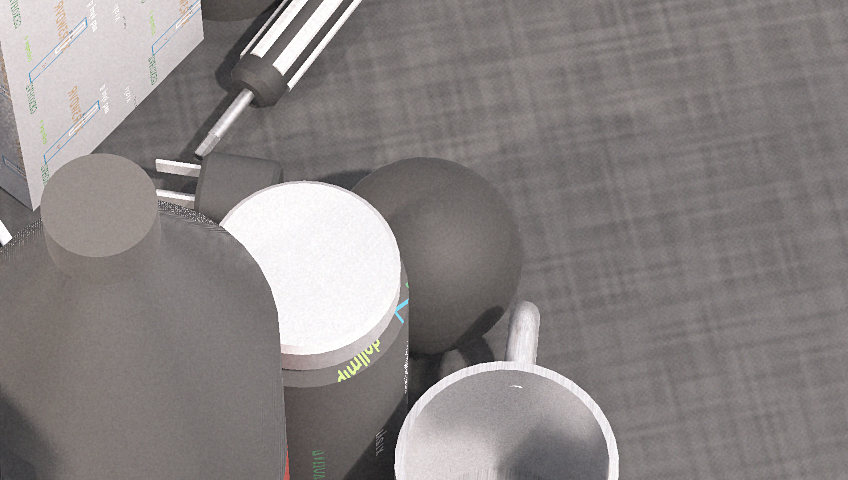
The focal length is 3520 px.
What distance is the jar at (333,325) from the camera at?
The depth is 1.07 m.
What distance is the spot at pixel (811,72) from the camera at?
Maybe 1.28 m.
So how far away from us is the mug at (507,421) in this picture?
Its depth is about 1.17 m.
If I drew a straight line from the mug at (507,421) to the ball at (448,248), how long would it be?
0.06 m
